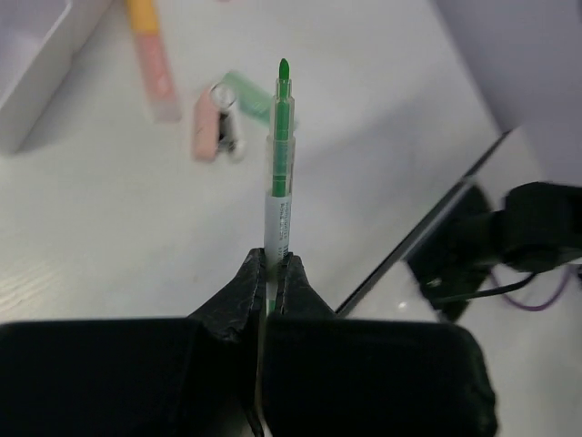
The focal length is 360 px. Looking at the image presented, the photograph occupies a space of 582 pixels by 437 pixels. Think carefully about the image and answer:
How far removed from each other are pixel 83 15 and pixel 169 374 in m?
0.298

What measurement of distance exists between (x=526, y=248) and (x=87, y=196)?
0.401 m

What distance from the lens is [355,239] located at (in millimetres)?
387

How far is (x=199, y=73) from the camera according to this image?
12.90 inches

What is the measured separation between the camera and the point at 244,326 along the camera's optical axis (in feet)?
0.244

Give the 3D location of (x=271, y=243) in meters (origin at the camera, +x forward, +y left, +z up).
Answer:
(0.136, 0.007, -0.008)

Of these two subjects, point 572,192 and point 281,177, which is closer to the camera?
point 281,177

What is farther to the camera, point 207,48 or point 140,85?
point 207,48

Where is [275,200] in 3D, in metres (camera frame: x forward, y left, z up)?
(0.129, 0.006, 0.008)

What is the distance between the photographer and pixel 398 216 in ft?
1.410

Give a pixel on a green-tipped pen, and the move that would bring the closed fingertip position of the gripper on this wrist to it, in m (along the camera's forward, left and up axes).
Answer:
(281,173), offset (-0.025, -0.003, 0.033)

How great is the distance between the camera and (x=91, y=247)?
0.258 metres

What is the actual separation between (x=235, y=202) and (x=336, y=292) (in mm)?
136

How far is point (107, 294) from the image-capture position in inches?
10.16

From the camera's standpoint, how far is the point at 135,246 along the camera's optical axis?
0.273m

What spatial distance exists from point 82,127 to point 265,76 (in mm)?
181

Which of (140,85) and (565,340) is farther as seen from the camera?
(565,340)

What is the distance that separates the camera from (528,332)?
53.4 cm
